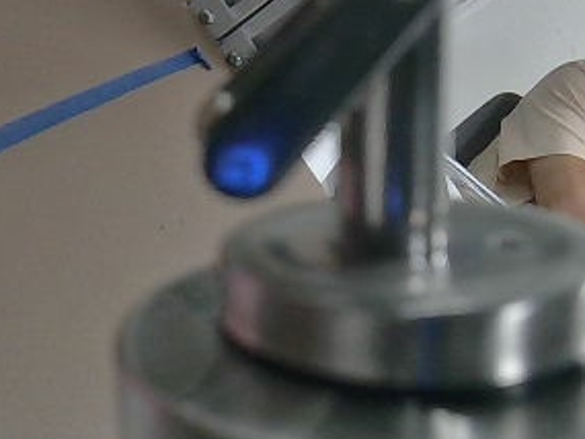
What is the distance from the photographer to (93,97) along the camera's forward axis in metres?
0.494

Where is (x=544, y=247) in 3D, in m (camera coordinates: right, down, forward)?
(0.060, 0.007, 0.225)

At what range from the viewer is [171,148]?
53.4 cm

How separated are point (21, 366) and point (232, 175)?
0.707 feet

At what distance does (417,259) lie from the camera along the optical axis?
19.9 cm

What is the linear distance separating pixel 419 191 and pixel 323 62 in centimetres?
4.1

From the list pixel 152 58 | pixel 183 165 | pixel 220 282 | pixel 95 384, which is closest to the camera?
pixel 220 282

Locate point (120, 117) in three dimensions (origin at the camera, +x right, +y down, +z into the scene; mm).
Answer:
(-91, -53, 505)

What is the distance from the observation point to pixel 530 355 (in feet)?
0.644

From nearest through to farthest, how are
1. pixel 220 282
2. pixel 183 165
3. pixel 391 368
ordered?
1. pixel 391 368
2. pixel 220 282
3. pixel 183 165

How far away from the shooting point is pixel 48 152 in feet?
1.438

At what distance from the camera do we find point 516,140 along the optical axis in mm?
1593

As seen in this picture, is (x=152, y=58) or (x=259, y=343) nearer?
(x=259, y=343)

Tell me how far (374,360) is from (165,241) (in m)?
0.307

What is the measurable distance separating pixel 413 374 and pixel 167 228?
31.7 centimetres

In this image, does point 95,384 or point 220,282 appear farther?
point 95,384

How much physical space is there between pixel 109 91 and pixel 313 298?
349 millimetres

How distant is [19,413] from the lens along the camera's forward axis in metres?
0.341

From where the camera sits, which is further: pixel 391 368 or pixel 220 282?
pixel 220 282

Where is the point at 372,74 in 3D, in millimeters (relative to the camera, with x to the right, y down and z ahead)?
(14, -25, 169)

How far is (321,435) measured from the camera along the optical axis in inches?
6.73

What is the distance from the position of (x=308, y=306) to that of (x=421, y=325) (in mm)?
22

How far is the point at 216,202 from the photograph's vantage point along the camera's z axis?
0.543m
